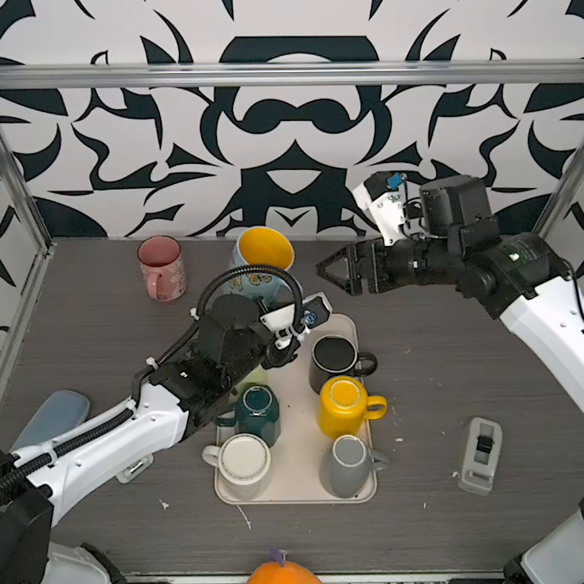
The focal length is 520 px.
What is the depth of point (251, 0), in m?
0.874
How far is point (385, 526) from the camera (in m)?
0.835
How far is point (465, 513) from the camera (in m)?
0.845
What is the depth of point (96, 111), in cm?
102.9
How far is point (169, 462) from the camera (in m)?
0.892
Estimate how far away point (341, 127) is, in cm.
105.7
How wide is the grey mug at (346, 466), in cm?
10.7
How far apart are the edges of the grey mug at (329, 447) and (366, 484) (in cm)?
10.4
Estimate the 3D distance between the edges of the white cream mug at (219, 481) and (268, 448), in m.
0.089
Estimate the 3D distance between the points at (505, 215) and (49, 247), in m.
1.091
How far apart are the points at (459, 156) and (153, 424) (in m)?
0.885
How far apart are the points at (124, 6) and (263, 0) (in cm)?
23.3
